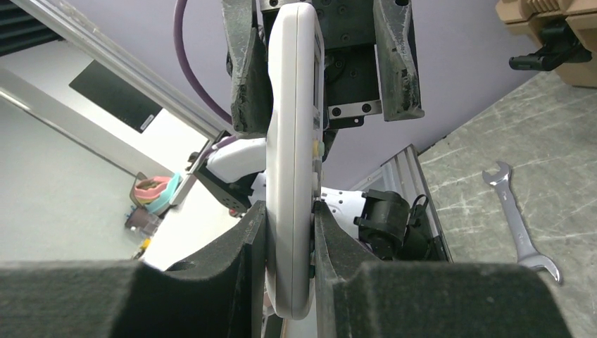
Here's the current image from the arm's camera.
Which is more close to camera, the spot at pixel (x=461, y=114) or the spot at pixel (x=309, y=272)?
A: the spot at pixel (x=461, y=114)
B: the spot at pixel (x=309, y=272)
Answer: B
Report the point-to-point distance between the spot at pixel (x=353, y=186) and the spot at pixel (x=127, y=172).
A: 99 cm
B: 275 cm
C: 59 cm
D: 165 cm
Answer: B
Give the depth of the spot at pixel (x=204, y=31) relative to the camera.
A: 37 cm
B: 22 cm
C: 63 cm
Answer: C
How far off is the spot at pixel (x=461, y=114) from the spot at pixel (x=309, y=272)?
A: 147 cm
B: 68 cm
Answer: B
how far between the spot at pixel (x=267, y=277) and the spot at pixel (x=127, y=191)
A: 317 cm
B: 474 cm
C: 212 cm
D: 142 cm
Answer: A
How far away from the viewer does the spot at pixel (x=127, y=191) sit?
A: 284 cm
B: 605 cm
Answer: A
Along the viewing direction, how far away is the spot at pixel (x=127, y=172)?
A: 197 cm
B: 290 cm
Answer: B
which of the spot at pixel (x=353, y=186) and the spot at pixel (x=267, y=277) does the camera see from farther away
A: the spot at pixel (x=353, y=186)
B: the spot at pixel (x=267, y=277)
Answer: A
